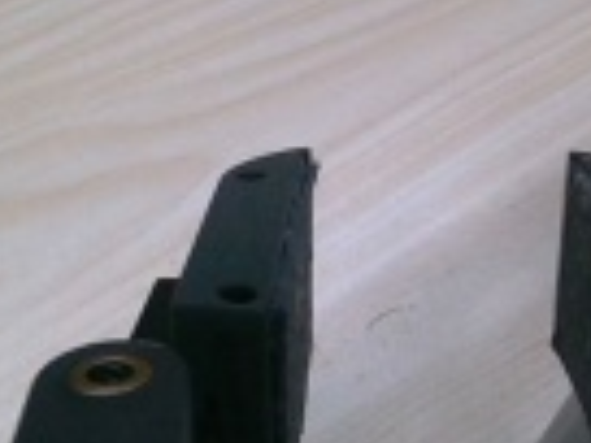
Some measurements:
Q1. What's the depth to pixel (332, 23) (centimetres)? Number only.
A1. 26.6

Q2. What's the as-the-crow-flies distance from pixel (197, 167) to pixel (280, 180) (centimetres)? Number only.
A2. 12.5

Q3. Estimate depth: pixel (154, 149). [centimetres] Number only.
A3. 23.5

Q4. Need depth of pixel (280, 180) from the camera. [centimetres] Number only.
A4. 11.0

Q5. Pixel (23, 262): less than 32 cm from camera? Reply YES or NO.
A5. YES

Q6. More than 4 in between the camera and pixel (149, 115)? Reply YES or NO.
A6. YES

